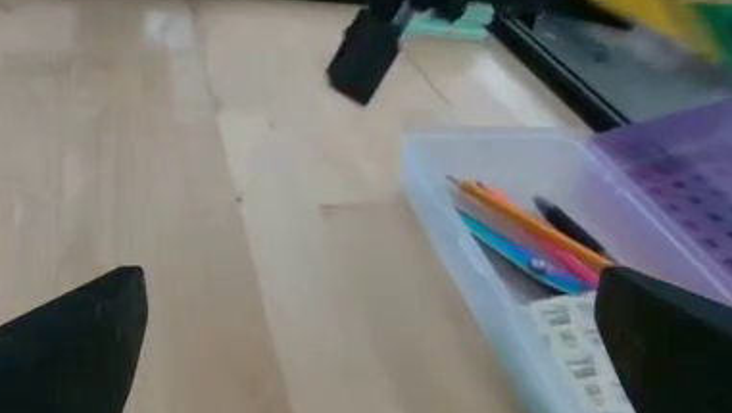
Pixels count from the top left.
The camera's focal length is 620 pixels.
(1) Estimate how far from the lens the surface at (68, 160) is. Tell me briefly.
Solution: The surface at (68, 160) appears at a camera distance of 0.336m.
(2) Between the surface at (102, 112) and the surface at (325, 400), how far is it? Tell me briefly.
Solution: Straight-line distance, the surface at (325, 400) to the surface at (102, 112): 0.237m.
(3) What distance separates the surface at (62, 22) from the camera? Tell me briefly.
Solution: The depth of the surface at (62, 22) is 0.457m.
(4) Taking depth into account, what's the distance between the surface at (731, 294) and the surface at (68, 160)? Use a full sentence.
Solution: The vector from the surface at (731, 294) to the surface at (68, 160) has a length of 0.354m.
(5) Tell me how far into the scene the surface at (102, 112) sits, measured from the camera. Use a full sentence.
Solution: The image puts the surface at (102, 112) at a depth of 0.379m.
